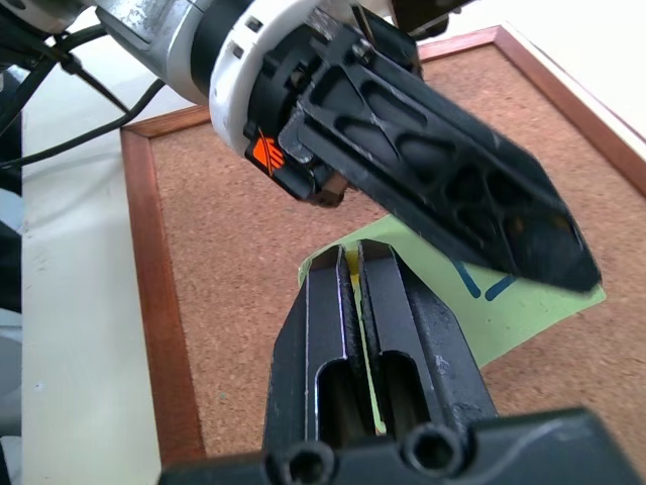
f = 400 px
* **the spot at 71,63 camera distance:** 187 millimeters.
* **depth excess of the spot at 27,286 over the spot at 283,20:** 105 millimeters.
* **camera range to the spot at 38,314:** 201 millimeters.
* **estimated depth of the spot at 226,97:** 111 millimeters.
